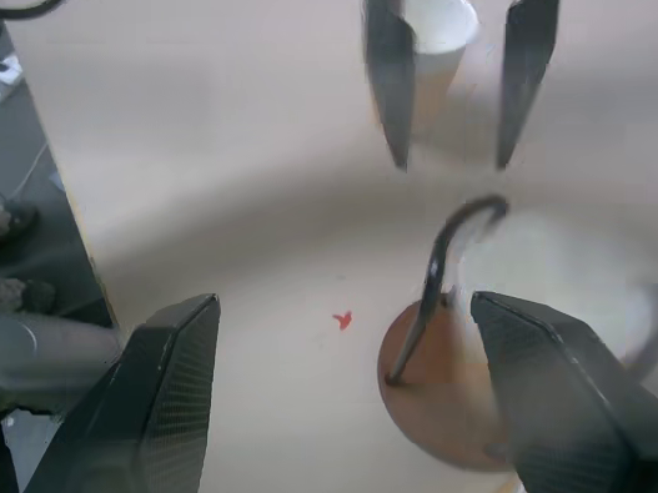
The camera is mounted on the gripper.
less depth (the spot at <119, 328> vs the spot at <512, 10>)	spot at <512, 10>
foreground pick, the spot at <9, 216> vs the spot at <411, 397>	spot at <411, 397>
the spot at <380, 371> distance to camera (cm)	29.7
